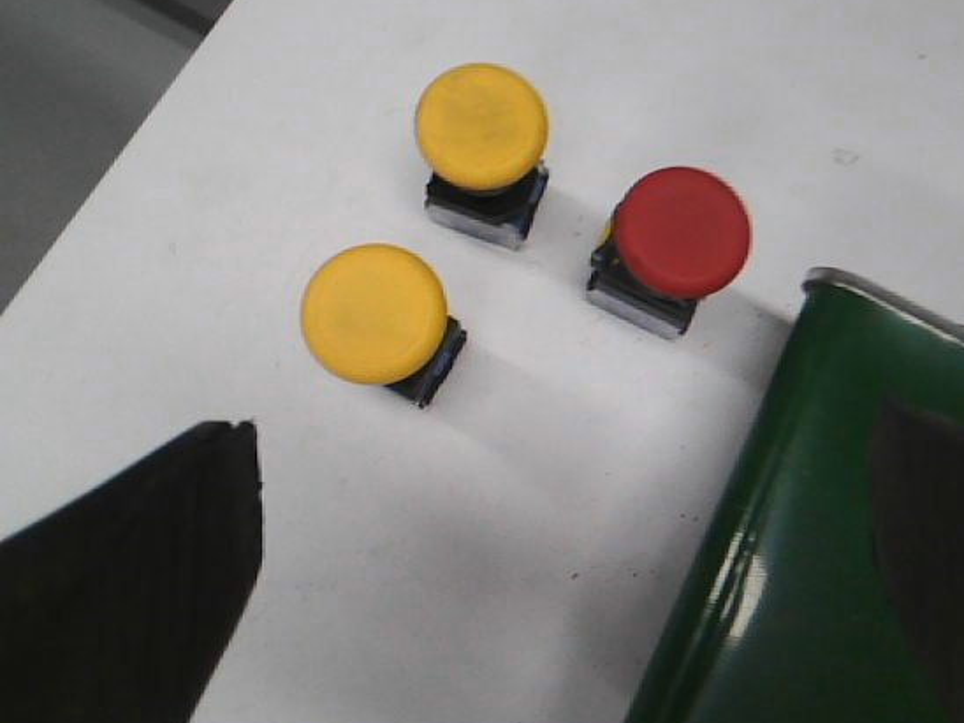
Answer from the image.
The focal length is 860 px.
**The yellow button @ (482,118): how wide?**
3.7 cm

